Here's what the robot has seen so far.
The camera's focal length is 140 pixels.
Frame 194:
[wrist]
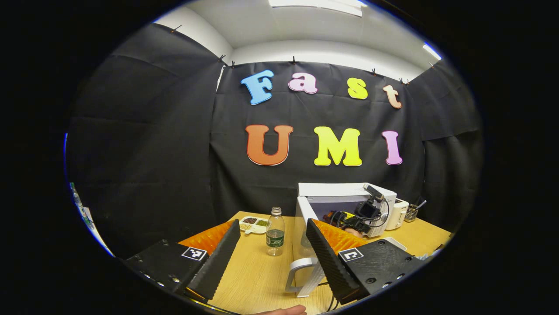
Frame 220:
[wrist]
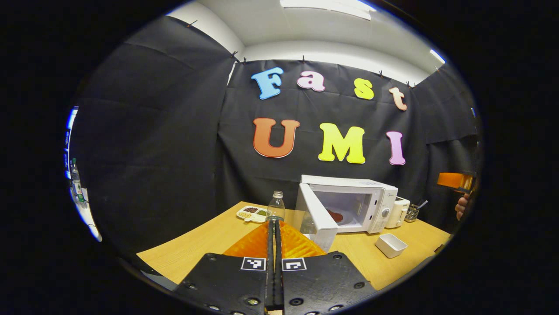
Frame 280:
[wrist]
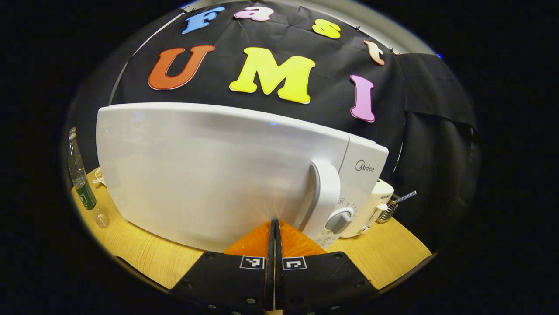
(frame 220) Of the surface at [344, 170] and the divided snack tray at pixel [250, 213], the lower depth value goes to the divided snack tray at pixel [250, 213].
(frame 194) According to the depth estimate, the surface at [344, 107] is 86 centimetres from the camera.
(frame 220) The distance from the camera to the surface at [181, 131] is 62 centimetres.
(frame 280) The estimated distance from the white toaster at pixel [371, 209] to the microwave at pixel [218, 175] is 27 centimetres.
